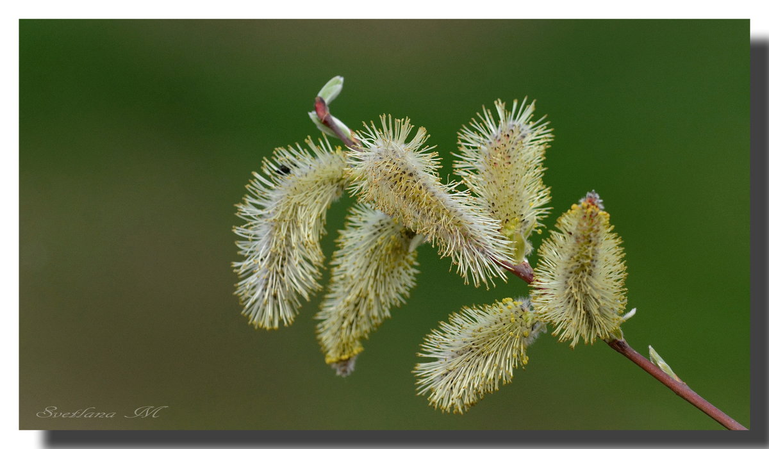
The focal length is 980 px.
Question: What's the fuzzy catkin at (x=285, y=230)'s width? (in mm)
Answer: About 17 millimeters.

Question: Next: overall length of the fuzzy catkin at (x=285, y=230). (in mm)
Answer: About 38 millimeters.

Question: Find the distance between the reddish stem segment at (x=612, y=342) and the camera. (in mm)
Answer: About 181 millimeters.

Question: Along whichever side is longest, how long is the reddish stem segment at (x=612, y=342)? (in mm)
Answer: About 98 millimeters.

